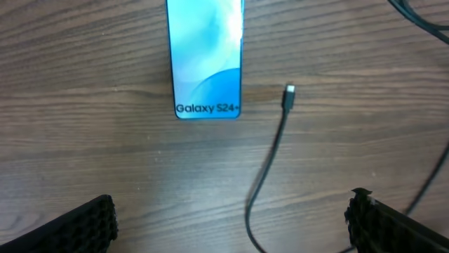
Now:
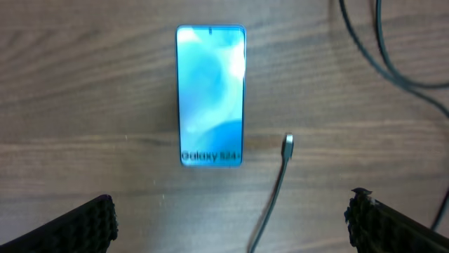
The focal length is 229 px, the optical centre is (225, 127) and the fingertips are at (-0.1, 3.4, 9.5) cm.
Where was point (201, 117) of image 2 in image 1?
[196, 67]
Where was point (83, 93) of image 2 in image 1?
[64, 40]
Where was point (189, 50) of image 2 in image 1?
out of view
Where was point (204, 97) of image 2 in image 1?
[199, 45]
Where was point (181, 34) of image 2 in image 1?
out of view
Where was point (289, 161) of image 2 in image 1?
[290, 113]
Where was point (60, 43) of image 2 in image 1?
out of view
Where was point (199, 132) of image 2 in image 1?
[194, 83]
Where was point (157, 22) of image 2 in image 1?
out of view
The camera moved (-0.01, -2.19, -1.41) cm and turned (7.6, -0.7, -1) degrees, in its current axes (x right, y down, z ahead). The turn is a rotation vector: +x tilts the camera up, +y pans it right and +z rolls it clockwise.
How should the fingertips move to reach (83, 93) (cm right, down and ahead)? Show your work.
In image 1: (64, 40)
Lens distortion: small
Corrected for the turn = (64, 40) rotated by (-7.6, 0.7, 1) degrees = (76, 71)
Disparity in y = 71 - 93 = -22 px
Pixels from centre = 71 - 127 = -56 px
Depth = (focal length * move down - pixels from centre * move ahead) / disparity = (229 * (-2.19) - (-56) * (-1.41)) / (-22) = (-501.51 - 78.96) / (-22) = -580.47 / (-22) = 26.4 cm
Right of the camera = (x - centre x) * depth / focal length = (83 - 225) * 26.4 / 229 = -16.4 cm
Down from the camera = (y - centre y) * depth / focal length = (93 - 127) * 26.4 / 229 = -3.9 cm
From the fingertips = (right, down, depth) - fingertips = (-16.4, -3.9, 26.4) - (-0.1, 3.4, 9.5) = (-16.3, -7.3, 16.9) cm
Is that point where the fingertips would close? no
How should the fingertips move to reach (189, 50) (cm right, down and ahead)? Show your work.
In image 1: out of view, so can't triangulate
Depth by eye: about 24.3 cm
Right of the camera = (x - centre x) * depth / focal length = (189 - 225) * 24.3 / 229 = -3.8 cm
Down from the camera = (y - centre y) * depth / focal length = (50 - 127) * 24.3 / 229 = -8.2 cm
From the fingertips = (right, down, depth) - fingertips = (-3.8, -8.2, 24.3) - (-0.1, 3.4, 9.5) = (-3.7, -11.6, 14.8) cm
Is that point where the fingertips would close? no
